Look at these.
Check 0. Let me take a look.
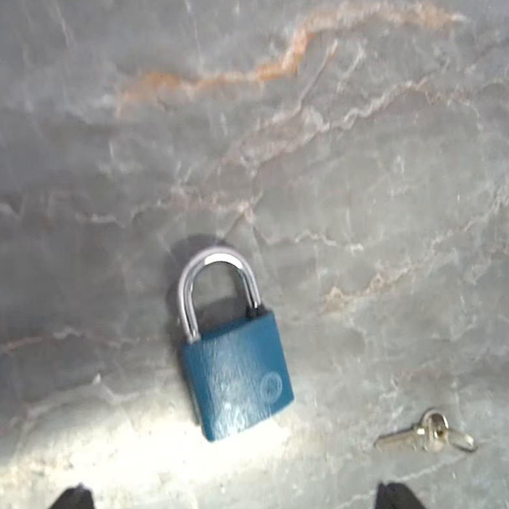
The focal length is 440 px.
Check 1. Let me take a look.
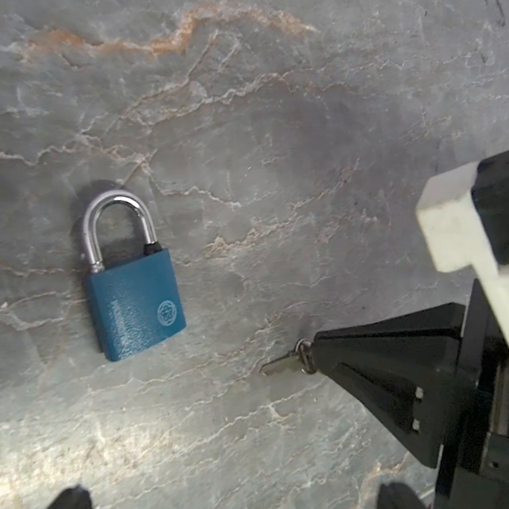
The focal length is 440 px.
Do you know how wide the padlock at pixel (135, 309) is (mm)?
37
